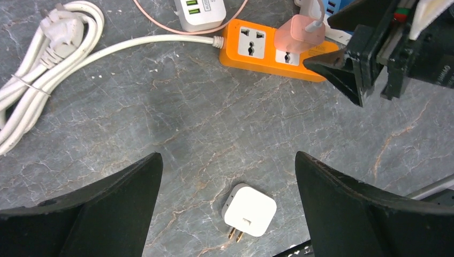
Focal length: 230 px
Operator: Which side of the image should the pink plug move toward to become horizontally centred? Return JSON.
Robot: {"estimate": "left"}
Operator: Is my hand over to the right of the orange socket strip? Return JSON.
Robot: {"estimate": false}
